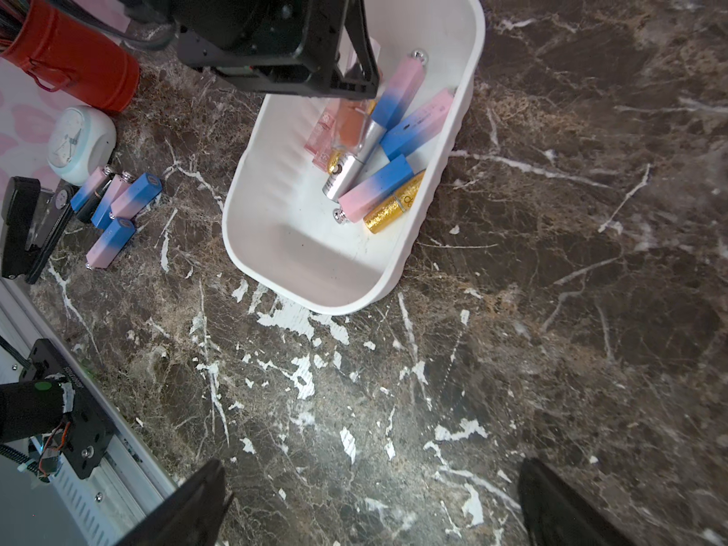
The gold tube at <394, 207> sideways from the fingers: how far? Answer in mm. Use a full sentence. The horizontal offset in the image from the tool tip to the gold tube at <394, 207> is 18 mm right.
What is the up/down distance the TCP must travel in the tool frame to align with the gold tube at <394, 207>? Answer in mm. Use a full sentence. Aligning the fingers with the gold tube at <394, 207>, as seen in the wrist camera, takes a vertical move of 18 mm up.
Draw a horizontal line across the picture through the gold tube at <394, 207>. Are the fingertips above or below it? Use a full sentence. In the picture, the fingertips are below the gold tube at <394, 207>.
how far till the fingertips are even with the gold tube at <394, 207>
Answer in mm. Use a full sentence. Depth-wise, along the approach, the gold tube at <394, 207> lies in front of the fingers by 196 mm.
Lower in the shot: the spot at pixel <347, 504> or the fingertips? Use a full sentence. In the shot, the spot at pixel <347, 504> appears lower than the fingertips.
